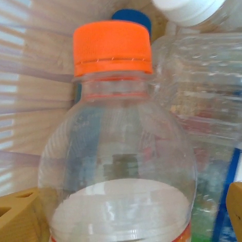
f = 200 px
What's the fingertip-to-target distance if the target is the orange-capped bottle at [117, 164], in inches? Digits only.
=> 1.2
